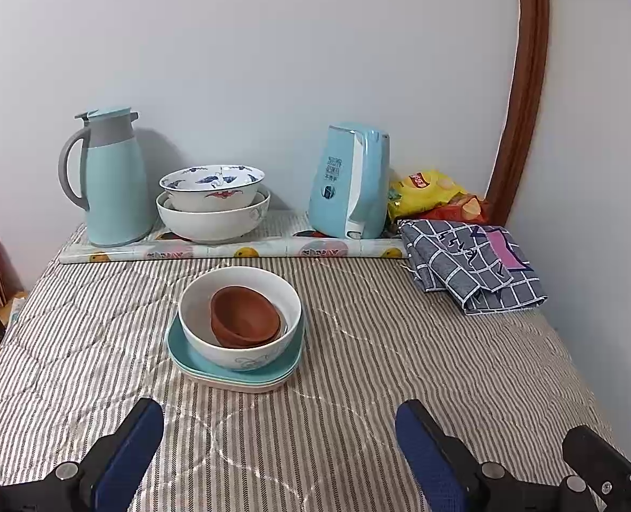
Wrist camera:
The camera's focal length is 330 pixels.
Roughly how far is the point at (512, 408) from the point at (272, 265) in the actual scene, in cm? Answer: 39.9 cm
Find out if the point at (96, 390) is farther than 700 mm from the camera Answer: no
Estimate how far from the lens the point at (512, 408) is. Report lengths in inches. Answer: 12.9 in
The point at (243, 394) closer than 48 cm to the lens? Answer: yes
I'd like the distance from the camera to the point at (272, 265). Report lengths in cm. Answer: 50.5 cm
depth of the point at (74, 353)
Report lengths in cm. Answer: 30.6 cm
